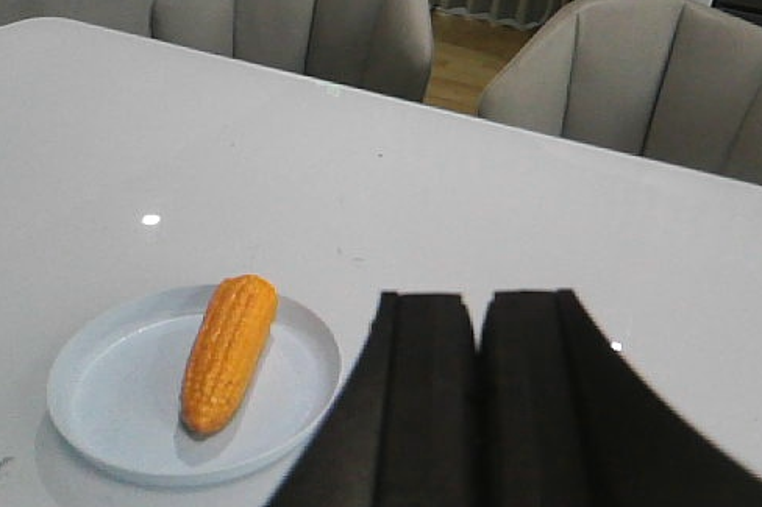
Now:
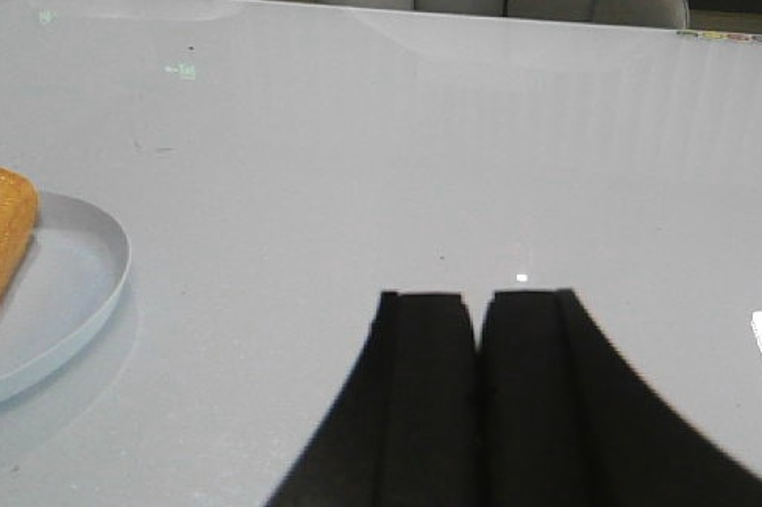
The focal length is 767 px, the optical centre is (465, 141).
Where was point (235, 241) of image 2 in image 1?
hidden
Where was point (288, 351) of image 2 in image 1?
hidden
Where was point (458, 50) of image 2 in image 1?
[600, 190]
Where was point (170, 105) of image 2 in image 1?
[365, 215]
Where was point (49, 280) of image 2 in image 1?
[281, 371]
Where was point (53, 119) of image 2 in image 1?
[279, 215]
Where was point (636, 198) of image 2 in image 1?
[741, 381]
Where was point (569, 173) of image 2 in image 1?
[685, 343]
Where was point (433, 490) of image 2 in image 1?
on the gripper
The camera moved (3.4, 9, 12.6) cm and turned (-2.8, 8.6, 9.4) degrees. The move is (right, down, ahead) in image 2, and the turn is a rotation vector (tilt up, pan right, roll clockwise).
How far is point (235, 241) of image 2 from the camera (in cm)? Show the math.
In image 1: hidden, so can't triangulate
Depth by eye ≈ 45.5 cm
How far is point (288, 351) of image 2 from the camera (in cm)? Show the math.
In image 1: hidden, so can't triangulate
Depth by eye ≈ 37.3 cm
